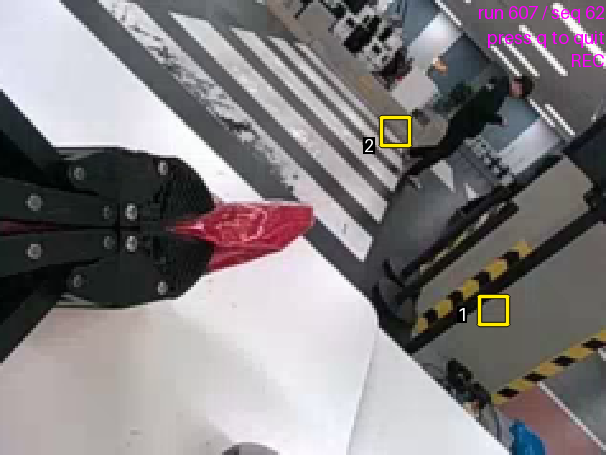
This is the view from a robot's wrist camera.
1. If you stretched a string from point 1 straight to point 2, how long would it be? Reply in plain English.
Point 2 lies at a distance from point 1 of about 4.60 metres.
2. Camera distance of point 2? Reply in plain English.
In this image, the depth of point 2 is roughly 6.36 metres.
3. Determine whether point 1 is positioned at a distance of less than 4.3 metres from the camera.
Yes.
